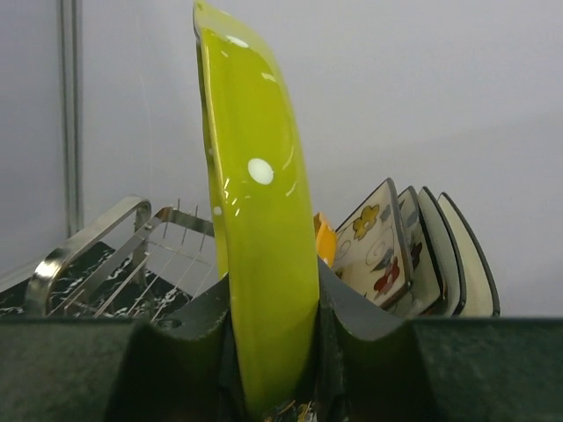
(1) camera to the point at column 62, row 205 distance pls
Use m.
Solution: The depth is 0.879 m.
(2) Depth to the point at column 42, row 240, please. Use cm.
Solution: It's about 87.3 cm away.
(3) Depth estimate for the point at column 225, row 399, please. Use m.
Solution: Maybe 0.073 m.
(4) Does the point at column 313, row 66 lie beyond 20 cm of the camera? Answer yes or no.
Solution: yes
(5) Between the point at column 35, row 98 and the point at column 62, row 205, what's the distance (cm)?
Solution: Approximately 28.7 cm.
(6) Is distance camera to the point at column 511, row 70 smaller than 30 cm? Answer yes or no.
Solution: no
